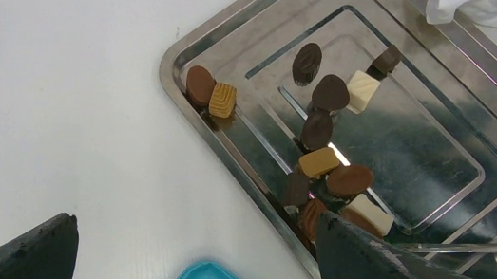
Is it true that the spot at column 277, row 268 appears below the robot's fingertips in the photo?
Yes.
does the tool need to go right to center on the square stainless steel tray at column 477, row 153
yes
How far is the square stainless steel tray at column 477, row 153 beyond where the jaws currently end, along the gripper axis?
About 14.9 cm, forward only.
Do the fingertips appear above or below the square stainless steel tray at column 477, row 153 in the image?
The fingertips appear below the square stainless steel tray at column 477, row 153 in the image.
